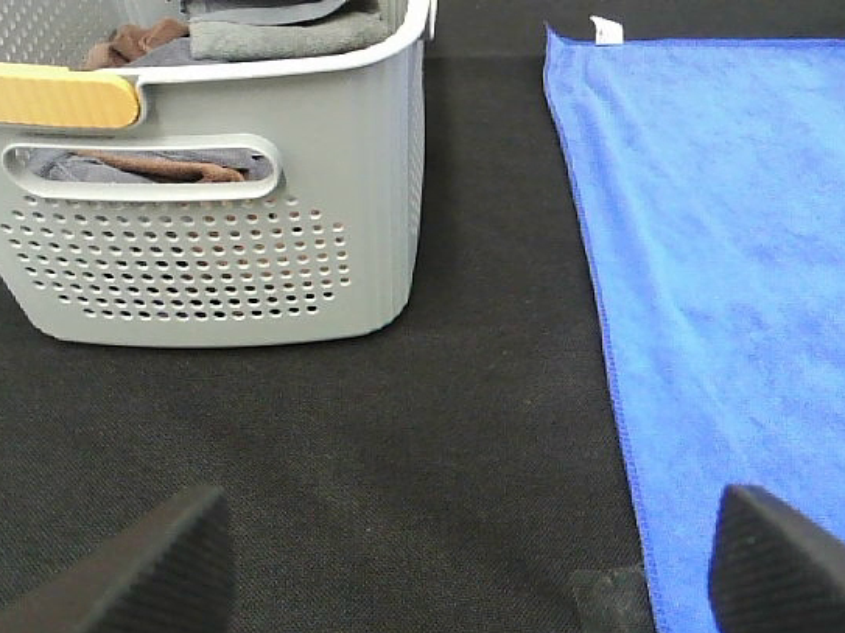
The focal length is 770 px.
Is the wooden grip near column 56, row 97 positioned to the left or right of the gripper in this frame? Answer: left
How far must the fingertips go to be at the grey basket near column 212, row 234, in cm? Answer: 31.3 centimeters
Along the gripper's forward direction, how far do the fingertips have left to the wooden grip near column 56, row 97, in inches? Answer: 9.0 inches
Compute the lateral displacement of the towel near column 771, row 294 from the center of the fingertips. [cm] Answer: right by 20.3 centimeters
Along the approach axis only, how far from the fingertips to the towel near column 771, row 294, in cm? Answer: 38.3 centimeters
